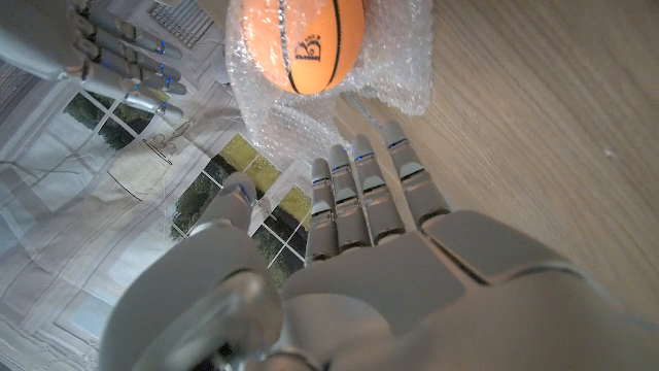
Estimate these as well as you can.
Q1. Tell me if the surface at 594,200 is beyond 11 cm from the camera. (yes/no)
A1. Yes.

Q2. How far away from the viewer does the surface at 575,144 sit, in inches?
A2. 7.1 in.

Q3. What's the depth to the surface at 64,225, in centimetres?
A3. 51.1 cm.

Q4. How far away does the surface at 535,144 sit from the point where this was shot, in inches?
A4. 8.0 in.

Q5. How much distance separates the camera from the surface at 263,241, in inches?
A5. 21.5 in.

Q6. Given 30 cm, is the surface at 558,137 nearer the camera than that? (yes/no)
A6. Yes.

